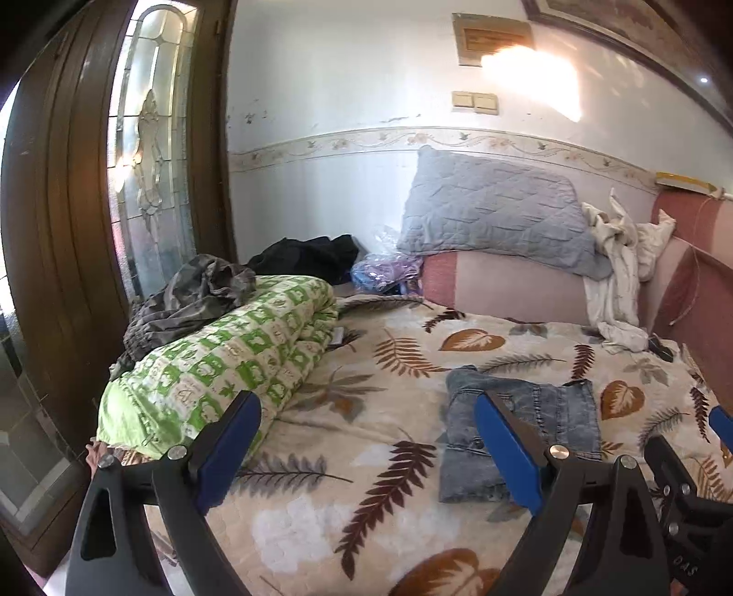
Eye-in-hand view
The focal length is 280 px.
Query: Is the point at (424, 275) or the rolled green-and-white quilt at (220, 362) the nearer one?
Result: The rolled green-and-white quilt at (220, 362).
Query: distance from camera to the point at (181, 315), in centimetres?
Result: 37.6 cm.
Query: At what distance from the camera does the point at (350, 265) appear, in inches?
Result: 37.1 in.
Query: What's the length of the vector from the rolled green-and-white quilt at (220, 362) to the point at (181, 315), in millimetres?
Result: 134 mm.
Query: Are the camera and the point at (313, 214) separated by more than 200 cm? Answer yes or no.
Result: No.
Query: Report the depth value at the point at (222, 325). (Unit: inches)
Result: 15.1 in.
